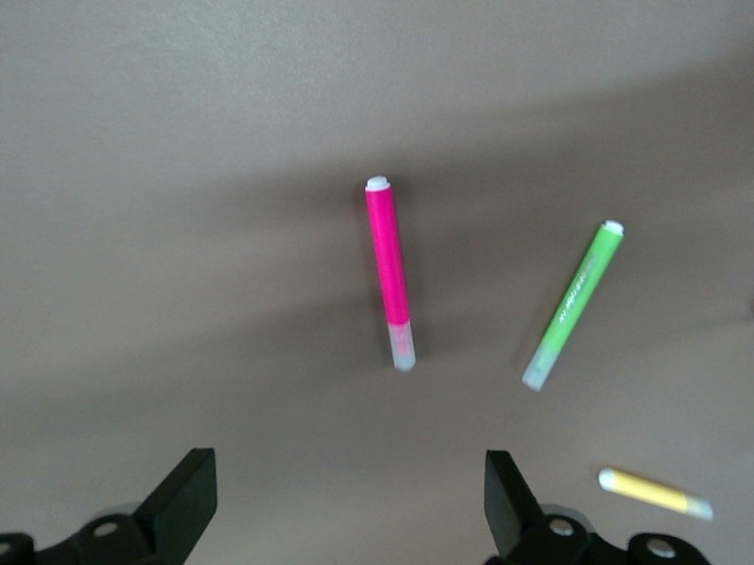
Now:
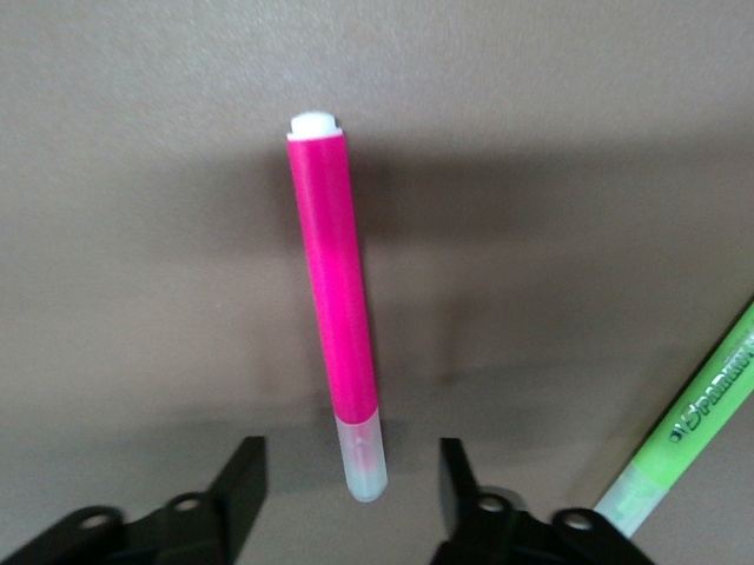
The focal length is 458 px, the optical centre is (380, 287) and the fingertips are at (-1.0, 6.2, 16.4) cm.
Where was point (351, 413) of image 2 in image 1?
[397, 319]
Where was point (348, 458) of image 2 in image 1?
[395, 345]
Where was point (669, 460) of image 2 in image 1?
[560, 334]
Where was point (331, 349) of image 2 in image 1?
[387, 284]
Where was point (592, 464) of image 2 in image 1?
[522, 341]
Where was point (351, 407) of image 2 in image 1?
[397, 315]
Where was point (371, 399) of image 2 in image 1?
[406, 311]
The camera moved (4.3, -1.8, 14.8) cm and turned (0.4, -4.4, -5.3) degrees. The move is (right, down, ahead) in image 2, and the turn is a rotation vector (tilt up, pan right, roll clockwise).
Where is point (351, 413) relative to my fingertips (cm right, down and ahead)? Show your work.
Same point in image 1: (397, 319)
Lens distortion: small
Corrected for the turn = (397, 319) rotated by (-0.4, 4.4, 5.3) degrees = (429, 325)
Shift in y = 325 - 413 = -88 px
Pixels from centre = 325 - 287 = 38 px
Depth = (focal length * move down - pixels from centre * move ahead) / shift = (458 * (-1.8) - 38 * 14.8) / (-88) = (-824.4 - 562.4) / (-88) = -1386.8 / (-88) = 15.8 cm
Right of the camera = (x - centre x) * depth / focal length = (351 - 380) * 15.8 / 458 = -1.0 cm
Down from the camera = (y - centre y) * depth / focal length = (413 - 287) * 15.8 / 458 = 4.3 cm
From the fingertips = (right, down, depth) - fingertips = (-1.0, 4.3, 15.8) - (-1.0, 6.2, 16.4) = (0.0, -1.9, -0.6) cm
Between the fingers? no
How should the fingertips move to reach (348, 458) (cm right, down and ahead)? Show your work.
Same point in image 1: (395, 345)
Lens distortion: small
Corrected for the turn = (395, 345) rotated by (-0.4, 4.4, 5.3) degrees = (425, 351)
Shift in y = 351 - 458 = -107 px
Pixels from centre = 351 - 287 = 64 px
Depth = (focal length * move down - pixels from centre * move ahead) / shift = (458 * (-1.8) - 64 * 14.8) / (-107) = (-824.4 - 947.2) / (-107) = -1771.6 / (-107) = 16.6 cm
Right of the camera = (x - centre x) * depth / focal length = (348 - 380) * 16.6 / 458 = -1.2 cm
Down from the camera = (y - centre y) * depth / focal length = (458 - 287) * 16.6 / 458 = 6.2 cm
From the fingertips = (right, down, depth) - fingertips = (-1.2, 6.2, 16.6) - (-1.0, 6.2, 16.4) = (-0.2, 0.0, 0.2) cm
Between the fingers? yes
